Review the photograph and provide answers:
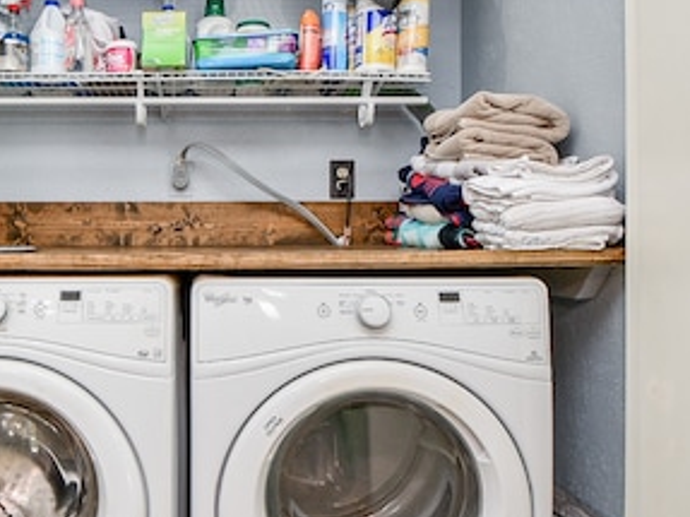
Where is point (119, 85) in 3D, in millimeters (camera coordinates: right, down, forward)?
(-643, -492, 1618)

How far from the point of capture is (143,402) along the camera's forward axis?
1.06m

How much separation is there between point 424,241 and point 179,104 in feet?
2.64

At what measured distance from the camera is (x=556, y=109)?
1460 mm

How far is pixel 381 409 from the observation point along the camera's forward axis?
1296 millimetres

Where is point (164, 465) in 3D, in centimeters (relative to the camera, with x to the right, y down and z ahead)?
(-33, 38, 108)

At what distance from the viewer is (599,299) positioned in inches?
56.7

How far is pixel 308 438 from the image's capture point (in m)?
1.26

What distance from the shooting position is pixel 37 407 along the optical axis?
3.54ft

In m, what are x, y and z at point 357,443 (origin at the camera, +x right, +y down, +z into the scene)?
(0.01, 0.37, 1.30)

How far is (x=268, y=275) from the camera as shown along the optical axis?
52.3 inches

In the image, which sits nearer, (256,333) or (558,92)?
(256,333)

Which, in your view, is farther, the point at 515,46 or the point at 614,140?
the point at 515,46

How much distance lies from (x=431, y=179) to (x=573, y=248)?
0.40 meters

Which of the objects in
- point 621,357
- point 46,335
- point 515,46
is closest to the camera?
point 46,335

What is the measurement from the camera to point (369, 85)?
67.7 inches

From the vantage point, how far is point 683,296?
3.39 feet

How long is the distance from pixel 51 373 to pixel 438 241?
3.01 feet

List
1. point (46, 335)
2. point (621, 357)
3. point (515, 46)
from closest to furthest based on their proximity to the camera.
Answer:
point (46, 335), point (621, 357), point (515, 46)

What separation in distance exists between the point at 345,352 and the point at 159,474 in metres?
0.40

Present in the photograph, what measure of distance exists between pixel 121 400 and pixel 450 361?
1.97ft

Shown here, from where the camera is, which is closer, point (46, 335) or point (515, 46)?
point (46, 335)

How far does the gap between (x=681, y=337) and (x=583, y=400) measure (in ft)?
1.66
